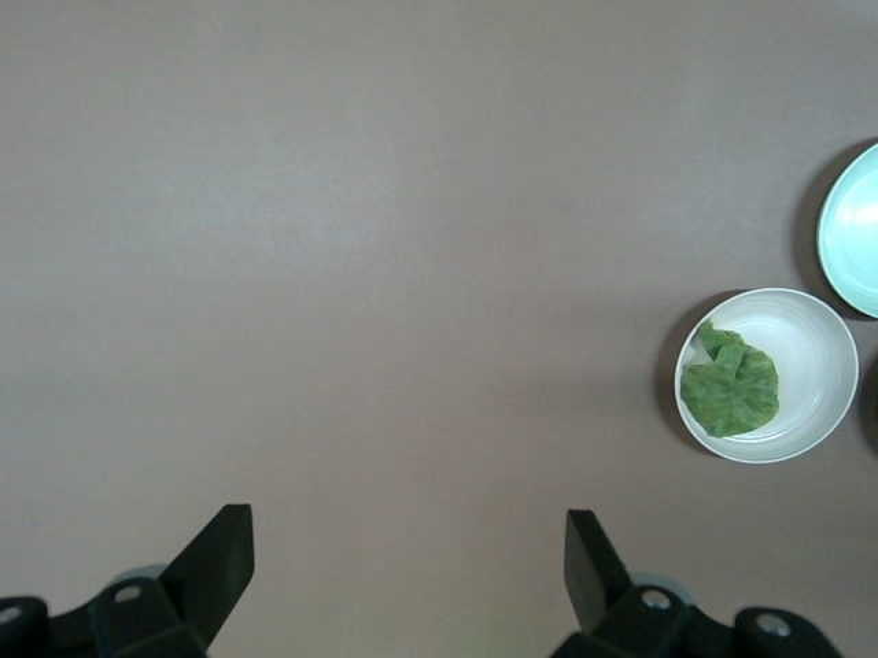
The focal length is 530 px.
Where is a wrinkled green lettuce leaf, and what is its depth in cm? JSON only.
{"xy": [730, 394], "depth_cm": 59.3}
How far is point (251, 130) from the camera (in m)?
0.578
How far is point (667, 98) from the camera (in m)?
0.559
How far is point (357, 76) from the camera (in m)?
0.566
